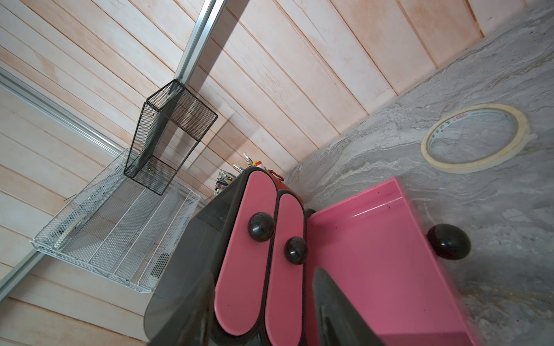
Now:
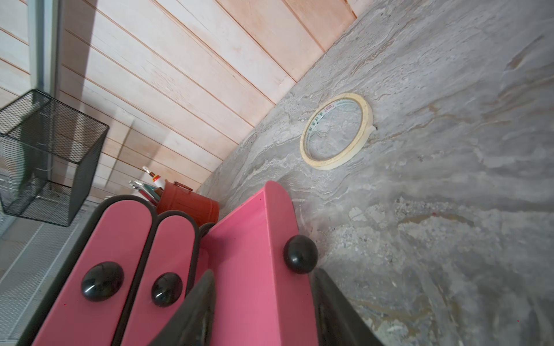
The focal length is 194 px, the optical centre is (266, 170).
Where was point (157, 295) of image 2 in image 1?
[291, 252]
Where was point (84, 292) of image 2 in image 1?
[251, 230]
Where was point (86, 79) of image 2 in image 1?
[209, 75]
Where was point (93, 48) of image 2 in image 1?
[224, 51]
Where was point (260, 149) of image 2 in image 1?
[356, 153]
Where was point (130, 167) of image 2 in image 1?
[214, 155]
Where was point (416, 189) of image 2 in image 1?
out of view
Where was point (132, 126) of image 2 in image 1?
[229, 119]
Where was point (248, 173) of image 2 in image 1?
[341, 173]
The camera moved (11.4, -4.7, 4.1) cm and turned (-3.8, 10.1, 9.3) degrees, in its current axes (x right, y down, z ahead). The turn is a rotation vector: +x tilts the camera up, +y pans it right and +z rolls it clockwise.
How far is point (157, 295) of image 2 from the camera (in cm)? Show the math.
In image 1: (291, 252)
Lens distortion: small, but non-square pixels can throw off triangulation
Estimated depth ~ 19.9 cm
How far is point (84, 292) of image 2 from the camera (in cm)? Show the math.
In image 1: (251, 230)
Lens distortion: small, but non-square pixels can throw off triangulation
Estimated depth ~ 16.7 cm
